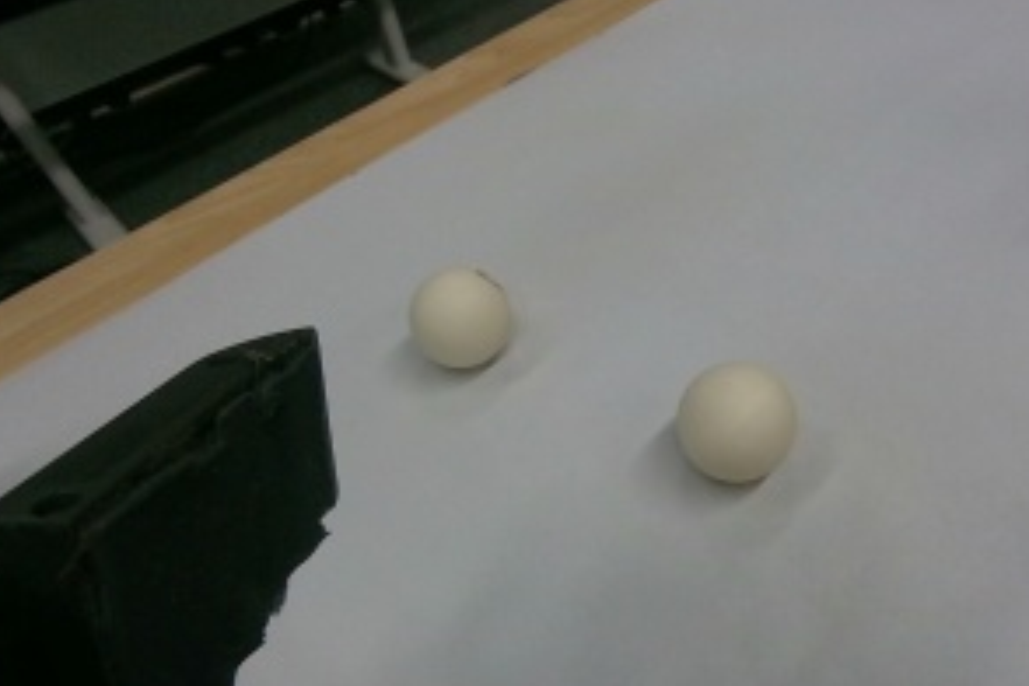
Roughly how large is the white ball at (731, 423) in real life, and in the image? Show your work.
Physical size ≈ 3.8 cm
Endpoints: (677, 423), (796, 423)
Apparent size = 796 − 677 = 119 px
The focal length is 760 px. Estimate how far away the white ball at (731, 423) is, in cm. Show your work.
Distance = focal length × physical size ÷ apparent size = 760 × 3.8 ÷ 119 = 24.3 cm
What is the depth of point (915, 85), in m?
0.430
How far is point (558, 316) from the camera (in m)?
0.324
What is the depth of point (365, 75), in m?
1.868
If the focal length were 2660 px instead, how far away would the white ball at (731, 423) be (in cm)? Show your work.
Distance = focal length × physical size ÷ apparent size = 2660 × 3.8 ÷ 119 = 84.9 cm
